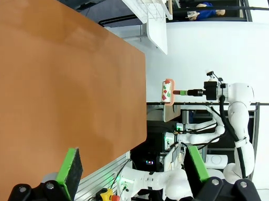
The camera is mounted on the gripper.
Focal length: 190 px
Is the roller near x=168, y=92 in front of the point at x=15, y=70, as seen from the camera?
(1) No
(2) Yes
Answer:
(1) No
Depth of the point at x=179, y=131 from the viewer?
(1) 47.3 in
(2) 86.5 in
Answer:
(2) 86.5 in
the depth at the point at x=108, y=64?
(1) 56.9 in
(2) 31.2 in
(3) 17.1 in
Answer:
(2) 31.2 in
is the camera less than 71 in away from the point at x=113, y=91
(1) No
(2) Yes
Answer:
(2) Yes
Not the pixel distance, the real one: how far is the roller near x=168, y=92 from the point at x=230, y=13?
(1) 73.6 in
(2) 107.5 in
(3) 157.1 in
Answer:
(2) 107.5 in
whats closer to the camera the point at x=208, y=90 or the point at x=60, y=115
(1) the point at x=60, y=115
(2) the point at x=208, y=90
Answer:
(1) the point at x=60, y=115
